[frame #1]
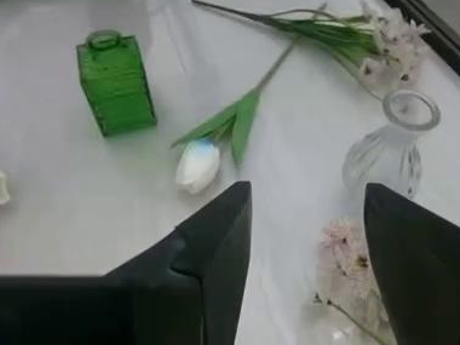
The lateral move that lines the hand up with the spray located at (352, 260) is 4 centimeters right.
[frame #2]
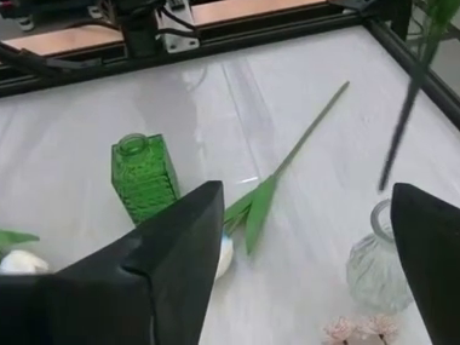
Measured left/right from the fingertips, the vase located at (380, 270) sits 7 centimeters right.
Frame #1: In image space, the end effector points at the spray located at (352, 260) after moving down.
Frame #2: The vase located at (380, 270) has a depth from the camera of 29 centimeters.
